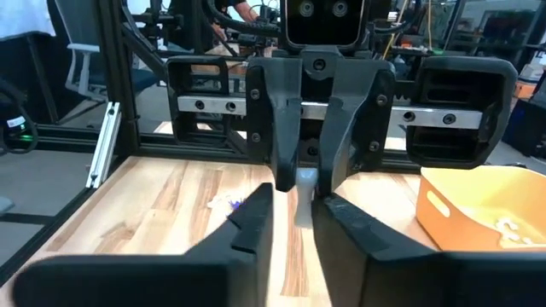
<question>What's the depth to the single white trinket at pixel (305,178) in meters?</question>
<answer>0.102 metres</answer>
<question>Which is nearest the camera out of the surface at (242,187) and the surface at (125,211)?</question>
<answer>The surface at (125,211)</answer>
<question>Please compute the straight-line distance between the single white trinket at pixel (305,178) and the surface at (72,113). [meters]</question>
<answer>3.459 metres</answer>
